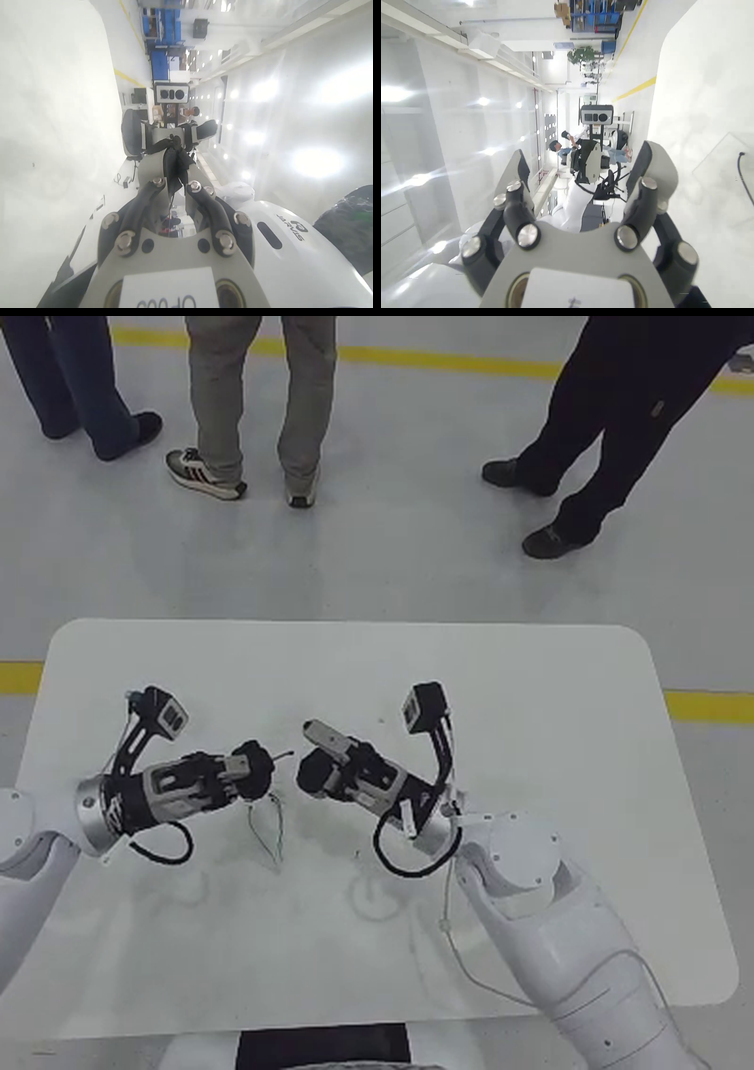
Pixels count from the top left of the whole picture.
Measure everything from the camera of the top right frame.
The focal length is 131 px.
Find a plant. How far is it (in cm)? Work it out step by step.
Location: (582, 55)
Opposite edges: (567, 59), (595, 50)
Apparent size = √((595 - 567)² + (59 - 50)²) = 29 px
Actual size ≈ 118.9 cm
Depth = focal length × actual size / apparent size = 131 × 118.9 / 29 = 537.1 cm
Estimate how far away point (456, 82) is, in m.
3.846
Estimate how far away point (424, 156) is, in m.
3.320
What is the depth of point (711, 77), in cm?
25.4
